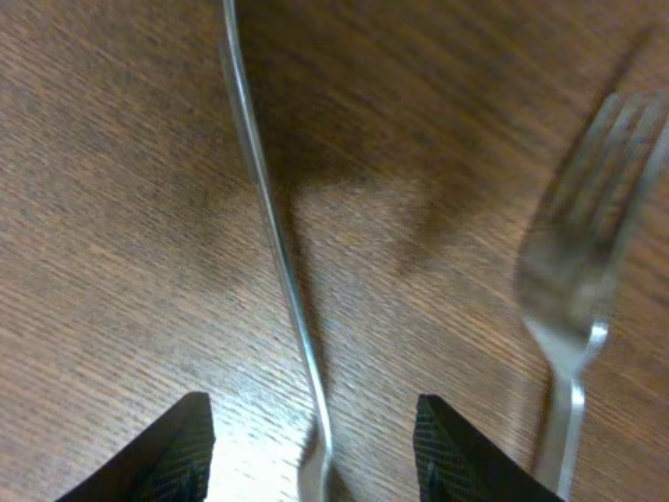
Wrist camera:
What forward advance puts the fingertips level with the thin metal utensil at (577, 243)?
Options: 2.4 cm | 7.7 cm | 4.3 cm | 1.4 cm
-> 4.3 cm
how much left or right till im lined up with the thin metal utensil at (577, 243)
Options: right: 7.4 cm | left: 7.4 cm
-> right: 7.4 cm
